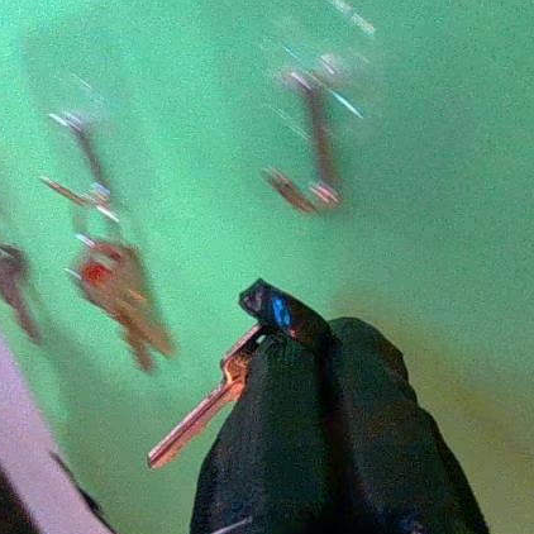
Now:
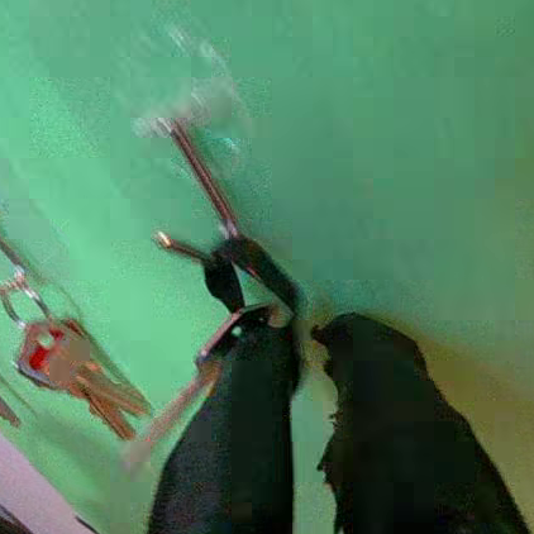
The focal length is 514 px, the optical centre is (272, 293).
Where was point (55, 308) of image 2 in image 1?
[123, 232]
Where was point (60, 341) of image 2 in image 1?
[118, 265]
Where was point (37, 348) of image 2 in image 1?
[97, 265]
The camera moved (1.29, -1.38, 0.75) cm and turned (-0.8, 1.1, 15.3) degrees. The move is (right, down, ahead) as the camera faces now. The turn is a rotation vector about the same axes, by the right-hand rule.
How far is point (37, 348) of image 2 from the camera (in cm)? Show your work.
In image 1: (97, 265)
Lens distortion: small
With the camera's turn undone = (97, 265) rotated by (0.8, -1.1, -15.3) degrees = (84, 307)
Parallax in x = 84 - 37 = 47 px
Pixels from centre = 84 - 272 = -188 px
Depth = (focal length * move right - pixels from centre * move ahead) / parallax = (514 * 1.29 - (-188) * 0.75) / 47 = (663.06 - (-141)) / 47 = 804.06 / 47 = 17.1 cm
